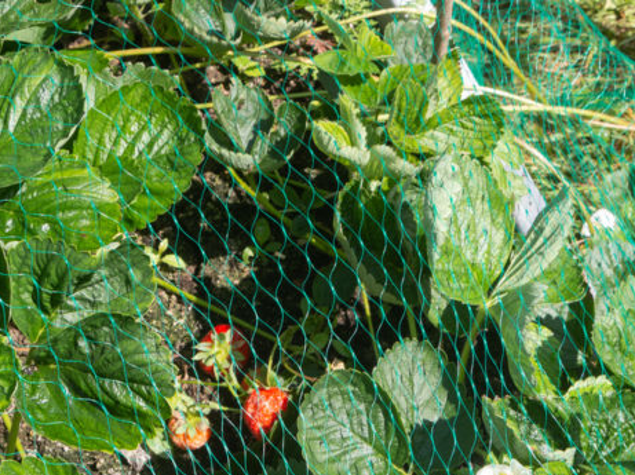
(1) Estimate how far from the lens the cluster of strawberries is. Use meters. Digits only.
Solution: 1.010
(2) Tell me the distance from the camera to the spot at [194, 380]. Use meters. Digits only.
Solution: 0.984
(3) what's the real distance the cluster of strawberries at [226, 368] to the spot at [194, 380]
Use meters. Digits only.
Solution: 0.034
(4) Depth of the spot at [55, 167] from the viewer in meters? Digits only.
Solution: 0.910
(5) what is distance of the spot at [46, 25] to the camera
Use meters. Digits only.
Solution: 1.034
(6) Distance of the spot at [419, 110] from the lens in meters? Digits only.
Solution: 1.001
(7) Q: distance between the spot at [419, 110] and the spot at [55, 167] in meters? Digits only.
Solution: 0.253
